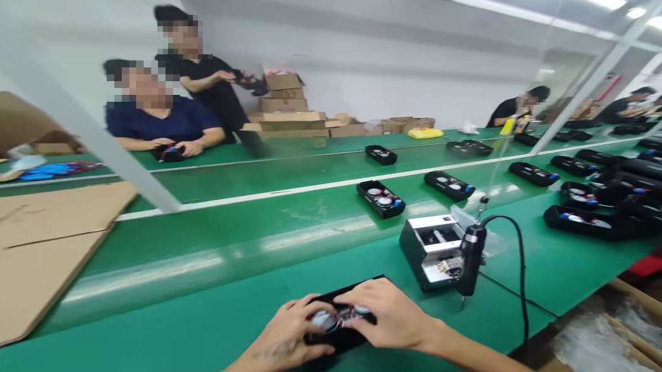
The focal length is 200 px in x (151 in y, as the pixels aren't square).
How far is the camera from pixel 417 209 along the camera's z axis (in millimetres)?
754

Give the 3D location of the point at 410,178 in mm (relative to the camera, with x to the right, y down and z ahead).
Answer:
(355, -44, 833)

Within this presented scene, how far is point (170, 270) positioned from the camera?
53.0cm

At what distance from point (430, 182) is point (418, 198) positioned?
0.408ft

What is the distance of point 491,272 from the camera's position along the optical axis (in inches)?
16.80

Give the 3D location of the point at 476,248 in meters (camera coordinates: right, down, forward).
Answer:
(0.283, 0.166, 0.325)

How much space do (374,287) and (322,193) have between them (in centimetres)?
55.1

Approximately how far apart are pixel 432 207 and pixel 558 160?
43.15 inches

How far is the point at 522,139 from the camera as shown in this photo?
137.8 centimetres

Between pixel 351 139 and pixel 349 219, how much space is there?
0.957 meters

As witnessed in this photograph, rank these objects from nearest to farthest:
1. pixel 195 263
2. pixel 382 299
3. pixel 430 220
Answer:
1. pixel 382 299
2. pixel 430 220
3. pixel 195 263

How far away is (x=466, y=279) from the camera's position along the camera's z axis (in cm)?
34.0

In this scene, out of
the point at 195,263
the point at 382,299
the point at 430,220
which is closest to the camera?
the point at 382,299

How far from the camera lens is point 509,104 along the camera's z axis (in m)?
1.811

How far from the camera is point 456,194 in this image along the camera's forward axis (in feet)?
2.457

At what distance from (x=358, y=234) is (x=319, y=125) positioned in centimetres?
89.1

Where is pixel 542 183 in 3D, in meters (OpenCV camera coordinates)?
(1.056, -0.021, 0.764)

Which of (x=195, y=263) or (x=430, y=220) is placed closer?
(x=430, y=220)

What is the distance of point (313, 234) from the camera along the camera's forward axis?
2.014ft

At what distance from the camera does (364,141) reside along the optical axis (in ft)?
4.592

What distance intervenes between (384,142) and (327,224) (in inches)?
39.97

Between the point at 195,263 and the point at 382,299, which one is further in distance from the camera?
the point at 195,263
